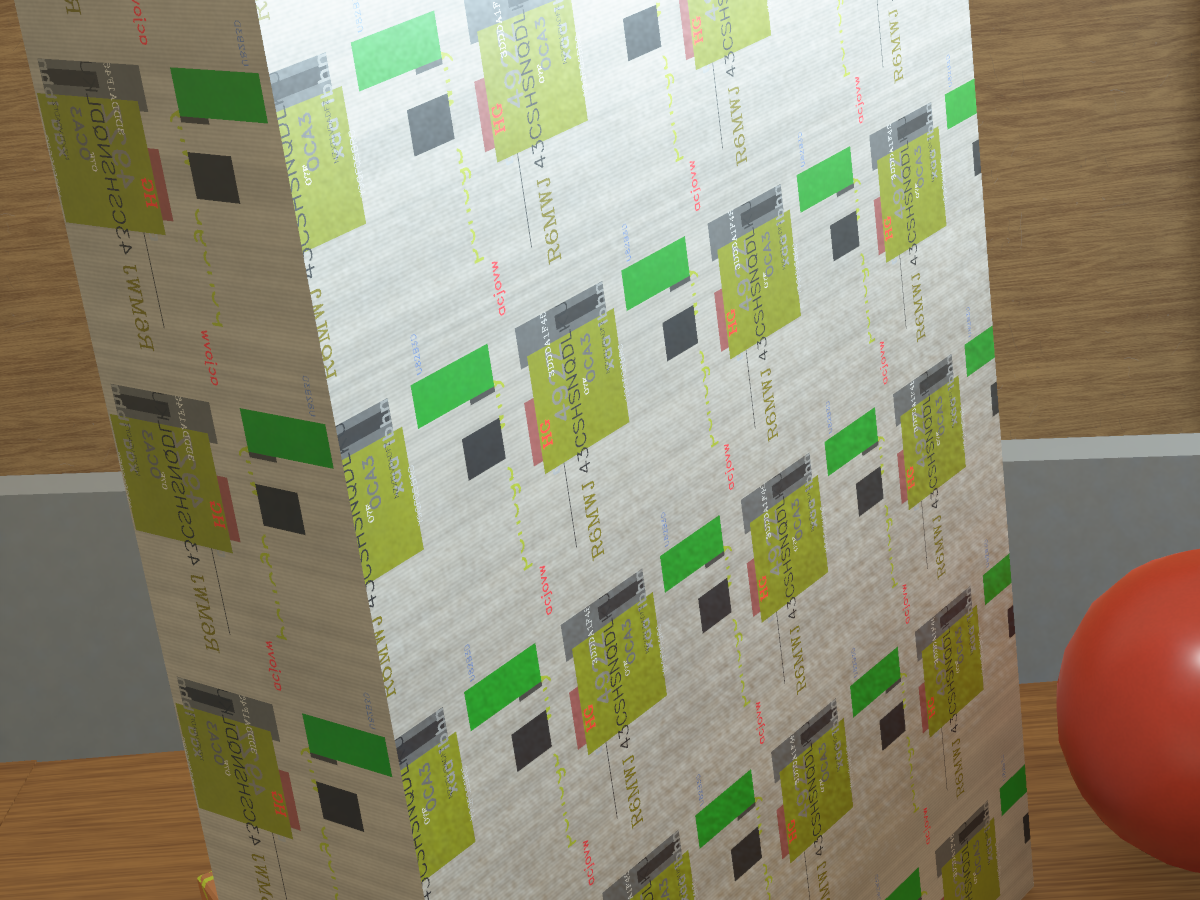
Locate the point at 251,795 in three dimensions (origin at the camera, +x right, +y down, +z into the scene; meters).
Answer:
(-0.060, 0.059, 0.415)

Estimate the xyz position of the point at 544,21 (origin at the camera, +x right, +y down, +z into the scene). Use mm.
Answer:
(-9, -69, 388)

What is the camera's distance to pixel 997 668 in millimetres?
542

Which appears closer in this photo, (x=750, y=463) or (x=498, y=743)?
(x=498, y=743)

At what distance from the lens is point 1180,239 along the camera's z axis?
2.841 metres

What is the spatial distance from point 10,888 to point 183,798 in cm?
5.4

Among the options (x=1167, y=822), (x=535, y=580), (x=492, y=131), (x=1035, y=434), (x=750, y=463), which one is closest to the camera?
(x=492, y=131)

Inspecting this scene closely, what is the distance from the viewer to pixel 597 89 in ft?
1.317

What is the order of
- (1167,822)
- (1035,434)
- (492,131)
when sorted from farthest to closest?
(1035,434), (1167,822), (492,131)

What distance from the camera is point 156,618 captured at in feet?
1.353

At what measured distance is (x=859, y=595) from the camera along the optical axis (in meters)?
0.491

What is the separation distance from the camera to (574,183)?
0.400 meters

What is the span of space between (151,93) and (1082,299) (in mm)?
2601

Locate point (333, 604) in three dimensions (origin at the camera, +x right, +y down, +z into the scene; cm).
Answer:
(-4.2, 2.4, 38.1)

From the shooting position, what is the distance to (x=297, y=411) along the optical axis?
368mm

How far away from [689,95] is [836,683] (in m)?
0.132

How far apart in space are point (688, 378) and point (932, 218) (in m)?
0.086

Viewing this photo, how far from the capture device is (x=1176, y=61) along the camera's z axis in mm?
2759

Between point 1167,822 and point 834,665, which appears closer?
point 834,665

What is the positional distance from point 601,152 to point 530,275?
0.086ft

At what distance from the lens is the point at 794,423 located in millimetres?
463

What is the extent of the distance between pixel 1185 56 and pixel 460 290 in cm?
250.9
